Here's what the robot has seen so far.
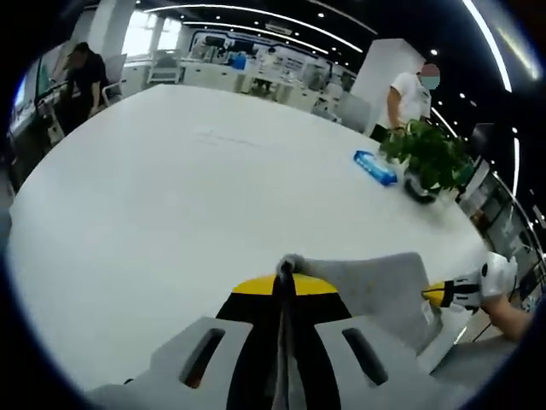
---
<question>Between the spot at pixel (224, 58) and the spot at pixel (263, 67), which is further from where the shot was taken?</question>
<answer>The spot at pixel (224, 58)</answer>
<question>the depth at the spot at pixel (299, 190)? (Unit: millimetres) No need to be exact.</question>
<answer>351 millimeters</answer>
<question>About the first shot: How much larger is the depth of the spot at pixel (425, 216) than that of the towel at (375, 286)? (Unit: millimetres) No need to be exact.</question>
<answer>287 millimeters</answer>
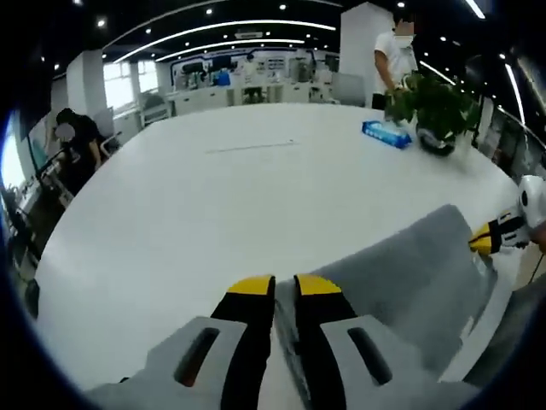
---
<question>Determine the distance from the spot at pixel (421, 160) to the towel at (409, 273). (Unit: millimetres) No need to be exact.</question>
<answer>443 millimeters</answer>
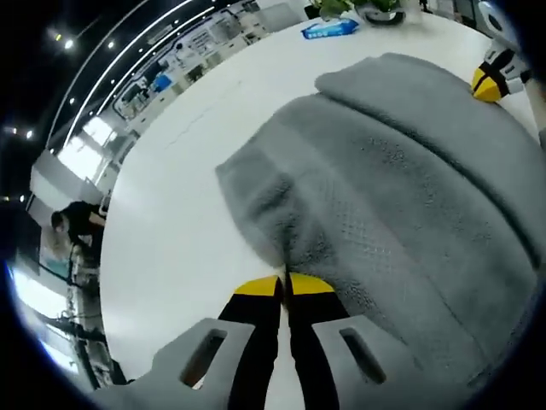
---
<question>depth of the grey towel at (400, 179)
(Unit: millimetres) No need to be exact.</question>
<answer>104 millimeters</answer>
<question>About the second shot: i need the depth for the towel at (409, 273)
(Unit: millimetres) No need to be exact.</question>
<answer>164 millimeters</answer>
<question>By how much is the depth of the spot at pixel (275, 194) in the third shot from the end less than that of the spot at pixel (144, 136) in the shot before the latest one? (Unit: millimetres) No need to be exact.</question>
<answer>301 millimeters</answer>
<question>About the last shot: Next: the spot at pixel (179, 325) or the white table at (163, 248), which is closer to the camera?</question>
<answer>The spot at pixel (179, 325)</answer>
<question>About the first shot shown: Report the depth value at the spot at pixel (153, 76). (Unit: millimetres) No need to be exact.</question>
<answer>1614 millimeters</answer>
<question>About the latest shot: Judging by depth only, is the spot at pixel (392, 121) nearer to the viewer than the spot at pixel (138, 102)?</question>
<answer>Yes</answer>
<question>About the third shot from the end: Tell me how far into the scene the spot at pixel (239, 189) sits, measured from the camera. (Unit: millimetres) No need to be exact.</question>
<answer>298 millimeters</answer>
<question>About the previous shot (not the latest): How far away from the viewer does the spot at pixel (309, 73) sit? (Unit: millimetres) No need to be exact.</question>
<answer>2883 millimeters</answer>
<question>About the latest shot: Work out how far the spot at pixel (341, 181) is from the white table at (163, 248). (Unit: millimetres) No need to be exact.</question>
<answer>232 millimeters</answer>
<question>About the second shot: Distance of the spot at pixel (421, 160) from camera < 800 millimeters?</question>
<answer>Yes</answer>
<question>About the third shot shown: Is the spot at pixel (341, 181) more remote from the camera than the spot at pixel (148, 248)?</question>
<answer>No</answer>
